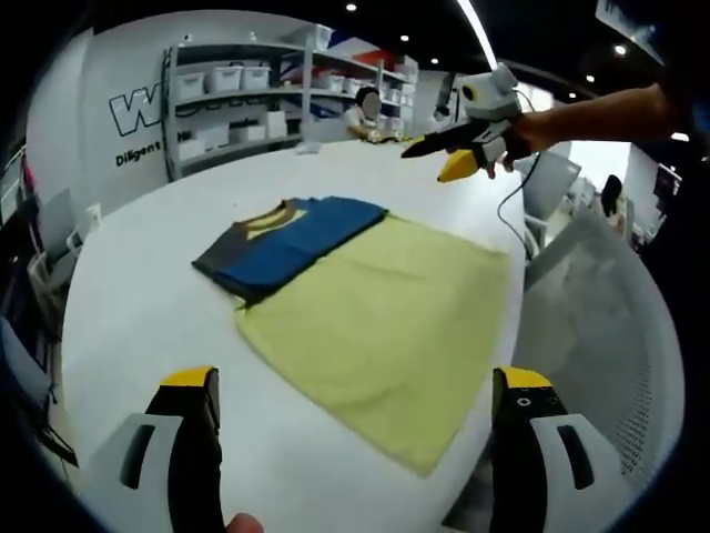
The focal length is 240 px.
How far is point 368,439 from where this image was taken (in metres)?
0.147

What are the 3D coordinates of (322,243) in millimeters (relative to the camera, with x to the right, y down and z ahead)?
(-56, -34, 351)

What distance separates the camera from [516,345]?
0.234m

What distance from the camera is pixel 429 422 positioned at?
0.158 m

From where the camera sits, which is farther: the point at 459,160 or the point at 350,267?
the point at 350,267

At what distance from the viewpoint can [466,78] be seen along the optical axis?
20.8 centimetres

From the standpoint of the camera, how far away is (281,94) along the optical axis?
2.363 meters

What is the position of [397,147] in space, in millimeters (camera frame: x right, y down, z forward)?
(249, -780, 1393)

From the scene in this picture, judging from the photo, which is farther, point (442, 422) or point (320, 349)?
point (320, 349)

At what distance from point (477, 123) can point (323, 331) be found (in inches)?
13.12

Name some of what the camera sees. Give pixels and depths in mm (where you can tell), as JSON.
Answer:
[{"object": "folded garment", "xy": [291, 239], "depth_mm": 357}, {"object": "chair", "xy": [555, 178]}, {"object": "white table", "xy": [144, 300]}, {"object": "pale yellow rectangle", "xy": [388, 322], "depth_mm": 246}, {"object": "person", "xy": [366, 111]}]

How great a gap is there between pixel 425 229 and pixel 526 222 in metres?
0.720

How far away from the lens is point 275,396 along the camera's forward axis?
0.169 meters

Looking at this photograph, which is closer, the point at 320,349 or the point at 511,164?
the point at 320,349

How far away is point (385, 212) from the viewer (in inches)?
17.72

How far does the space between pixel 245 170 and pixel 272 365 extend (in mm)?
815

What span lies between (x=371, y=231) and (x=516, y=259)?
280mm

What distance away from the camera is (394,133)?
1536mm
